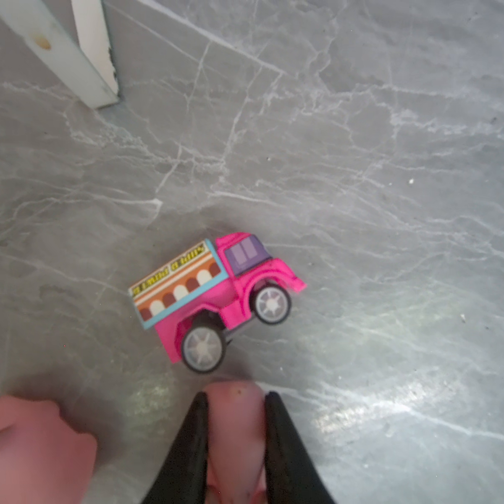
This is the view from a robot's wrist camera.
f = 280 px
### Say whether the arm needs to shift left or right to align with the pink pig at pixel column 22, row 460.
The answer is left.

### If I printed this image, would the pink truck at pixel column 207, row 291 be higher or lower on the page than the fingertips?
The pink truck at pixel column 207, row 291 is higher in the image.

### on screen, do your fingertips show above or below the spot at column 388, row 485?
In the picture, the fingertips are above the spot at column 388, row 485.

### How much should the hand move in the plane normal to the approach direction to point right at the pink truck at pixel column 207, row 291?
It's 8 mm left and 38 mm up.

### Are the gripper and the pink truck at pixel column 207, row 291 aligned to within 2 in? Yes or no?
yes

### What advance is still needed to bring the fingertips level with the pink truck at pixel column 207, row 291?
Close to 10 mm.

